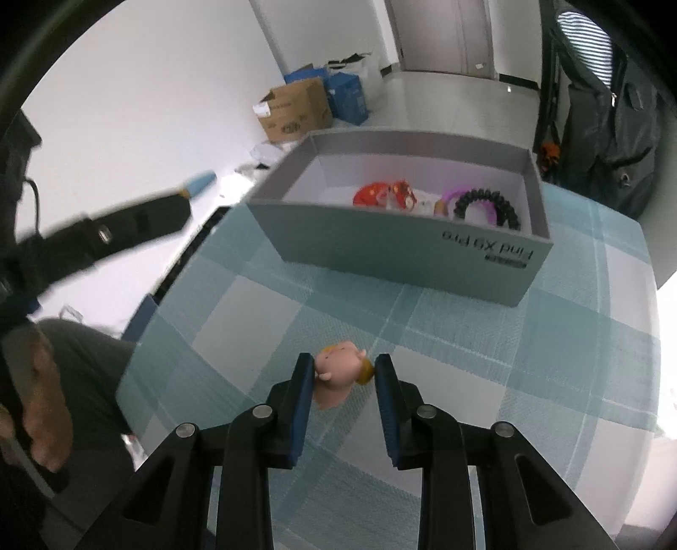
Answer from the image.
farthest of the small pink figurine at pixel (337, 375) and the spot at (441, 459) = the small pink figurine at pixel (337, 375)
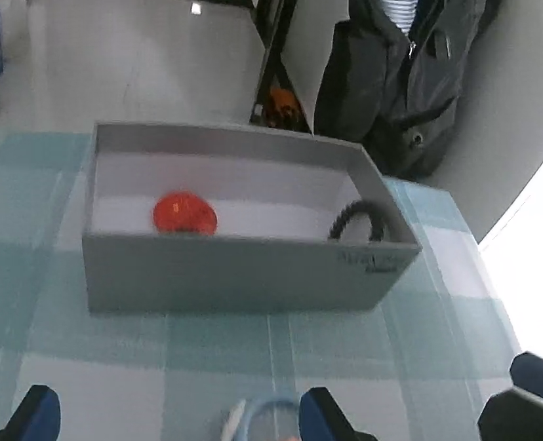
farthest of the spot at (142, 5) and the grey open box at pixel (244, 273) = the spot at (142, 5)
